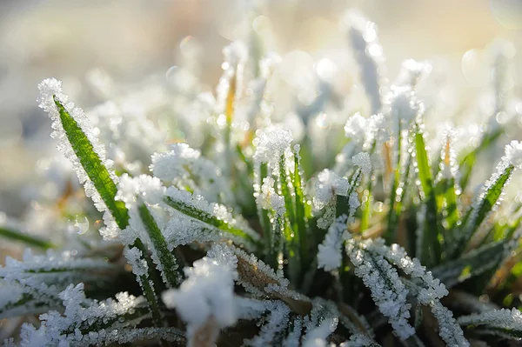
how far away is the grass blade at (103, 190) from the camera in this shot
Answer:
11.8 cm, roughly.
